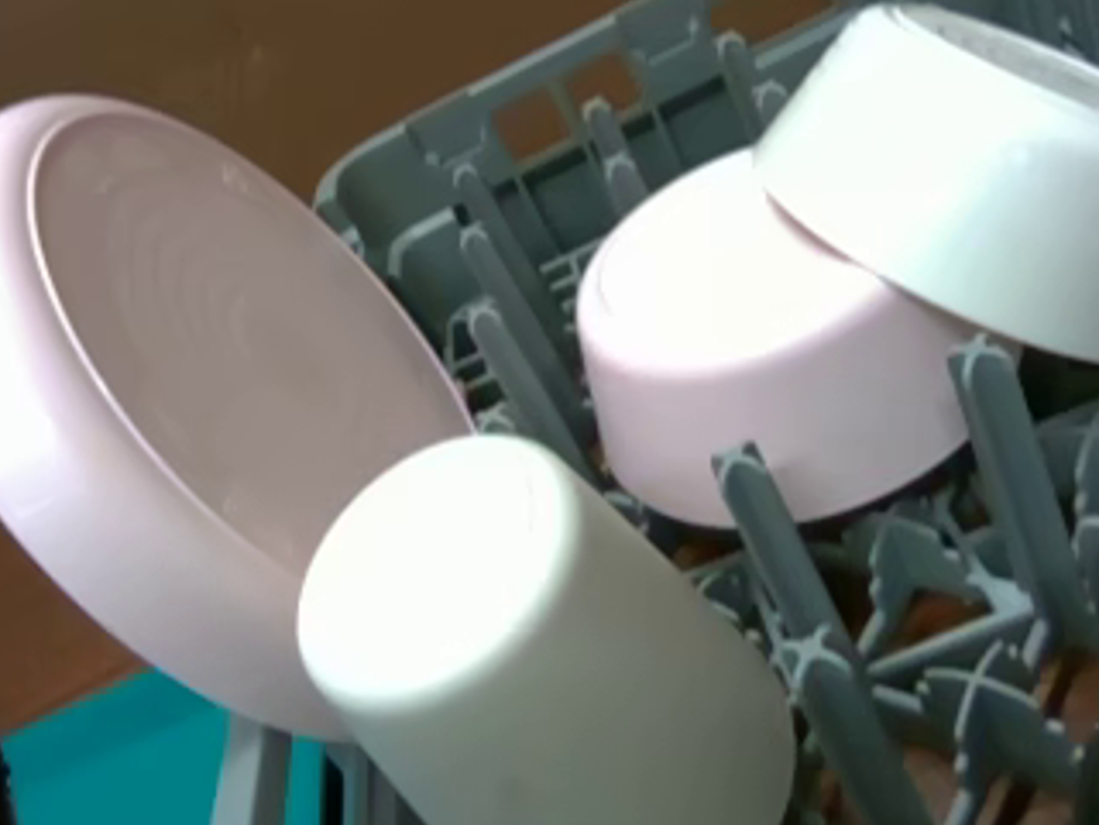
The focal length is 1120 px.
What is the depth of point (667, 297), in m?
0.28
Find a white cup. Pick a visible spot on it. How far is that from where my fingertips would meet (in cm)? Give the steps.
Where the fingertips would meet: pixel (534, 776), depth ≈ 9.5 cm
White cup: pixel (564, 709), depth ≈ 18.0 cm
Forward = object depth - fingertip depth = 18.0 - 9.5 = 8.5 cm
Right of the fingertips ≈ 0.5 cm
Down from the fingertips ≈ 2.1 cm
Straight-line distance = √(forward² + right² + down²) = √(8.5² + 0.5² + 2.1²) = 8.8 cm
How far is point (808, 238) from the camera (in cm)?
26.5
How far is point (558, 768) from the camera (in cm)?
18.3
